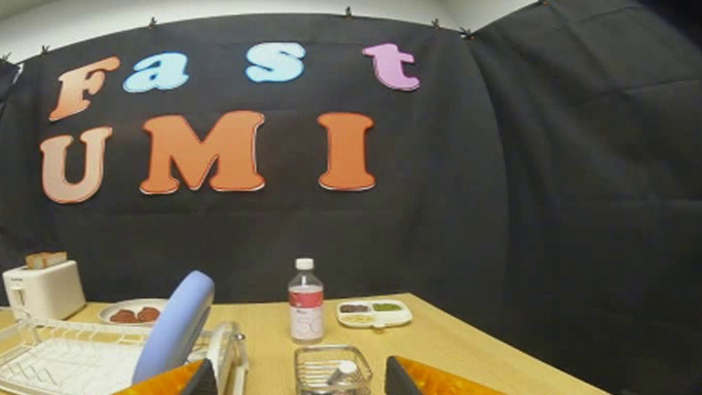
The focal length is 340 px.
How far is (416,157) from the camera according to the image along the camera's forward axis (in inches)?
37.44

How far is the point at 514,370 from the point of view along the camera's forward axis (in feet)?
1.320

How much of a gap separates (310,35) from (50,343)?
1.109m

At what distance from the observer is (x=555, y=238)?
0.849 meters

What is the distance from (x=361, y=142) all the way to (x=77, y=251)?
85.4 cm

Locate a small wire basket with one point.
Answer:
(334, 387)

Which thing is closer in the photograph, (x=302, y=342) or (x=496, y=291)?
(x=302, y=342)

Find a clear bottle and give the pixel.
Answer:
(305, 301)

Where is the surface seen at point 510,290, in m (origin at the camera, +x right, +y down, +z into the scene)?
(0.527, 0.313, 0.964)

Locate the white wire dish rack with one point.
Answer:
(34,359)

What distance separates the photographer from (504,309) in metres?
0.972

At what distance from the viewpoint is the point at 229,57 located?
0.848 meters

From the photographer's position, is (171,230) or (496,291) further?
(496,291)

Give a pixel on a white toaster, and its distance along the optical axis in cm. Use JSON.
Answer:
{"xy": [44, 288], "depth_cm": 45.1}

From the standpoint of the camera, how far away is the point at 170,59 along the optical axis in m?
0.804

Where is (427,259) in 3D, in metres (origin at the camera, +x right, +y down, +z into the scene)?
(0.220, 0.194, 0.926)

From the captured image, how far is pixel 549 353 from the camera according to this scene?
31.03 inches

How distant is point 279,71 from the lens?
0.877 metres

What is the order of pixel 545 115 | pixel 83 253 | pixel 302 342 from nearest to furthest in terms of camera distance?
pixel 302 342 → pixel 83 253 → pixel 545 115

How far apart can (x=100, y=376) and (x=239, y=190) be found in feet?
1.945

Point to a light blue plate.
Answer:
(176, 324)

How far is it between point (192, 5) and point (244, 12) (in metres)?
0.200
